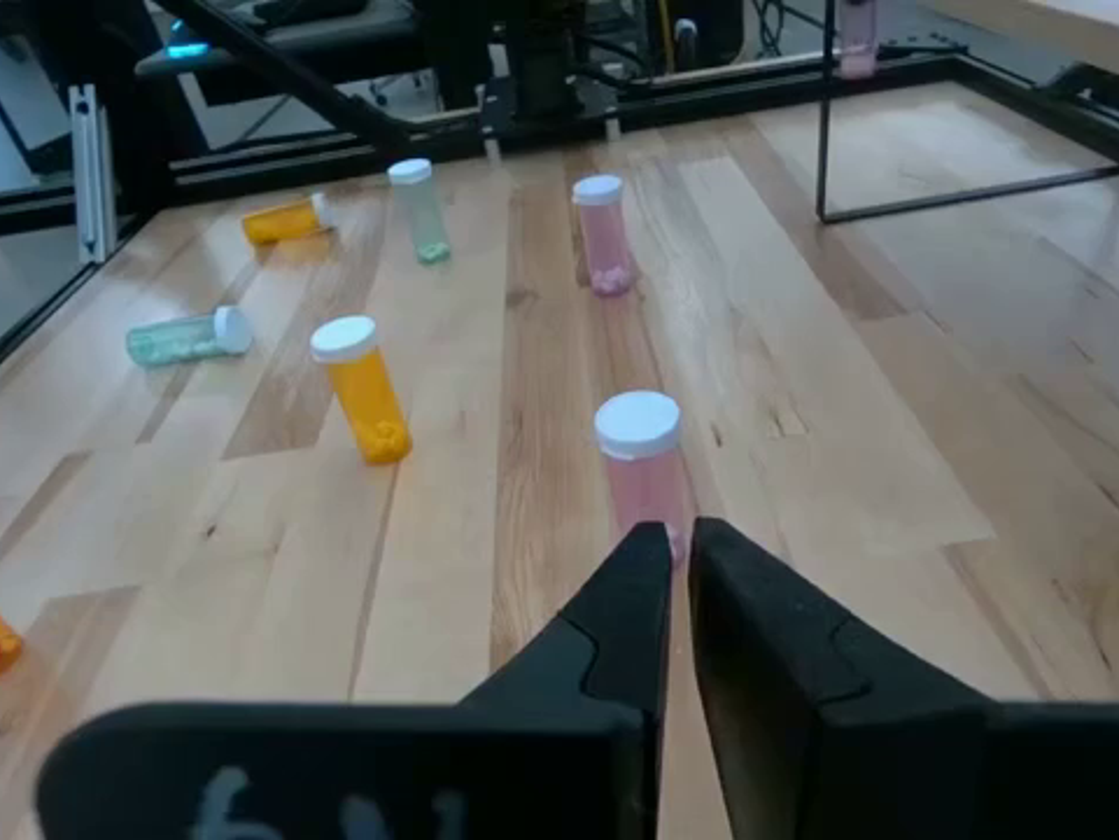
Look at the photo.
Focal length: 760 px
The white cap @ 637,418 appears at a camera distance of 23.3cm.
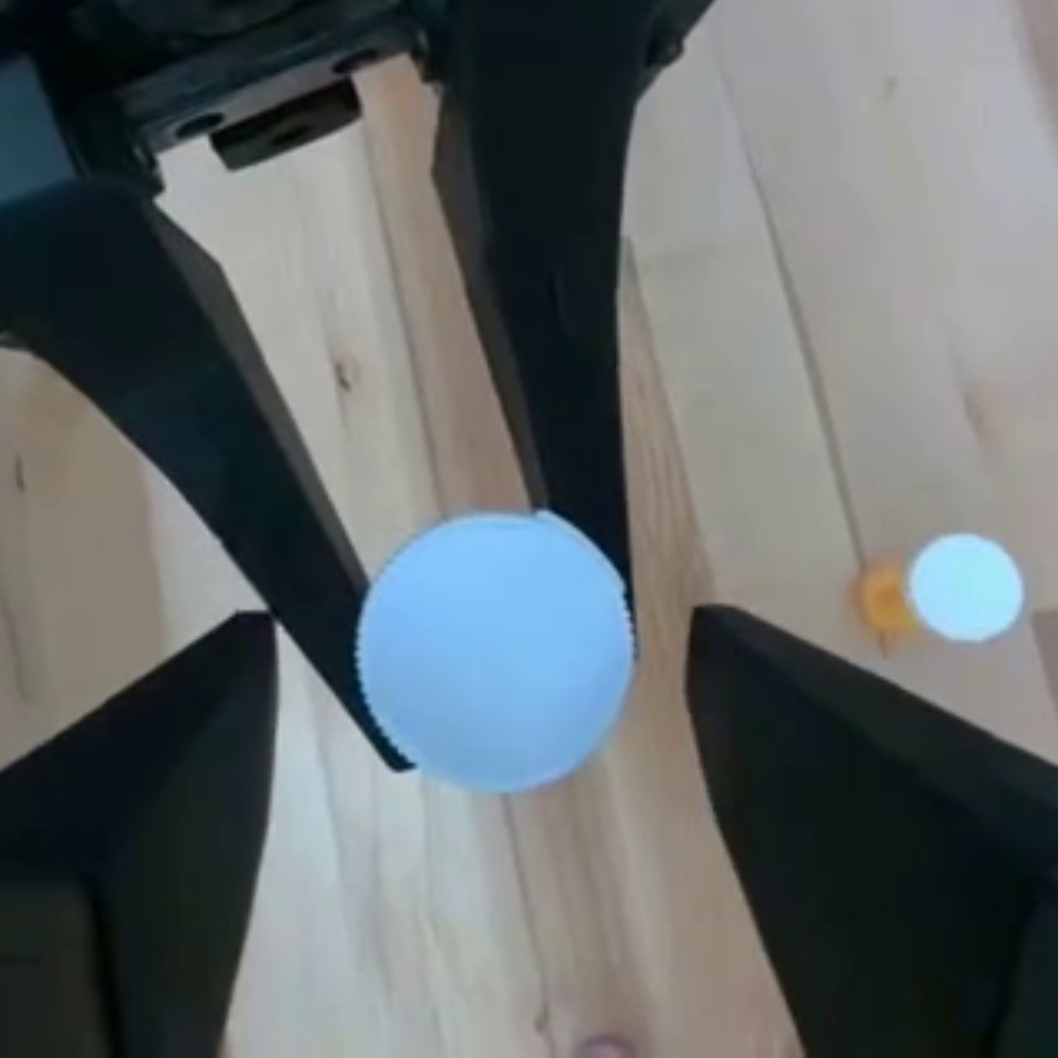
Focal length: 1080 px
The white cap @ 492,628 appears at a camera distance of 10.2cm.
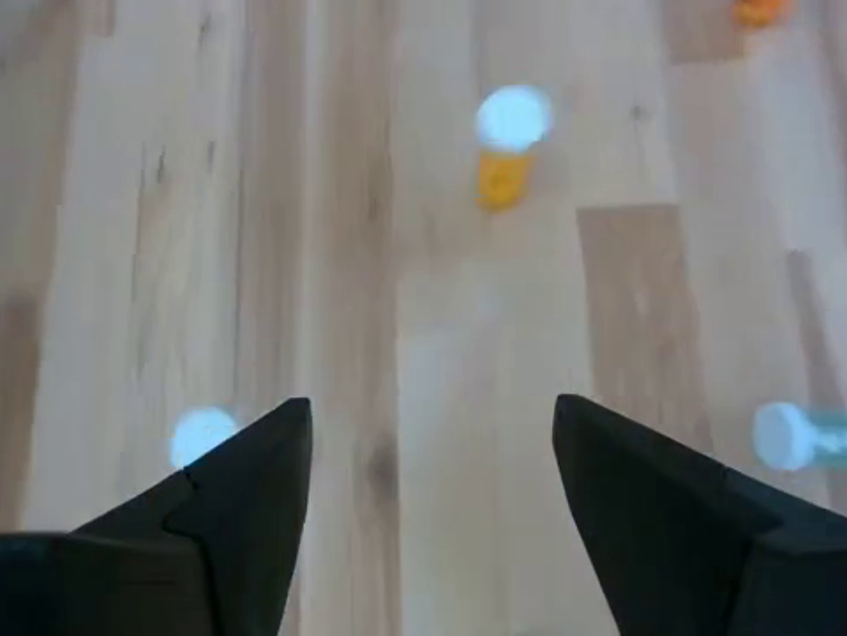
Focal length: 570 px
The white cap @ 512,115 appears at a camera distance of 21.6cm.
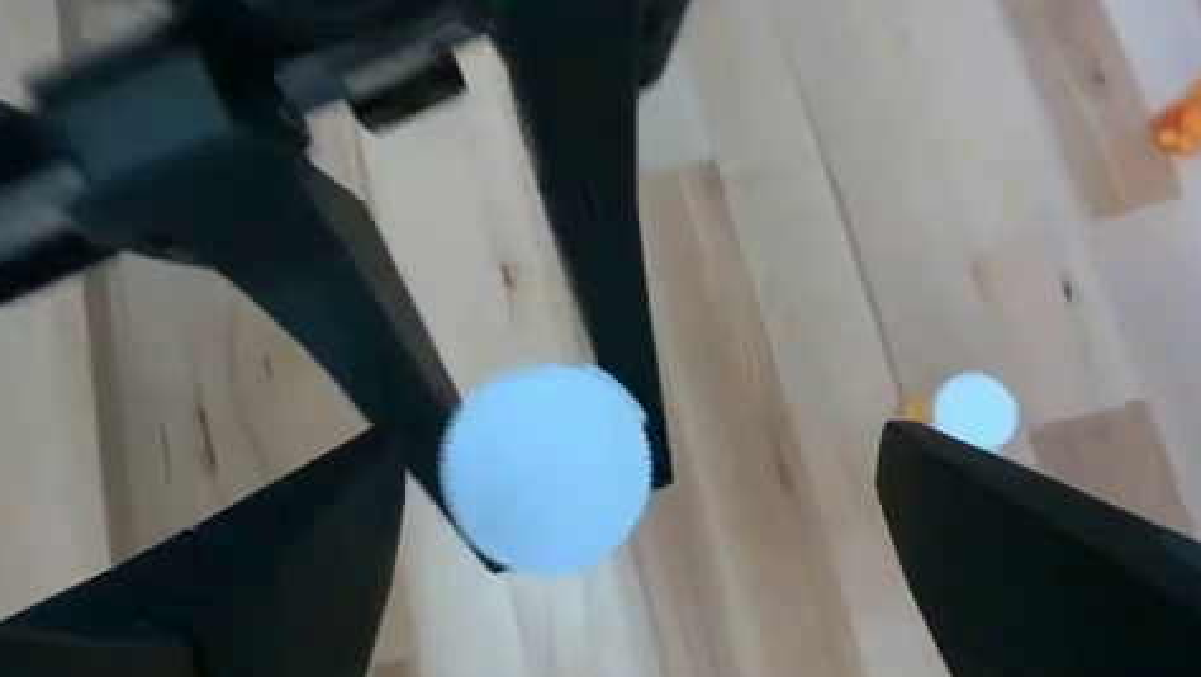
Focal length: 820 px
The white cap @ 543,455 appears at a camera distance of 10.4cm.
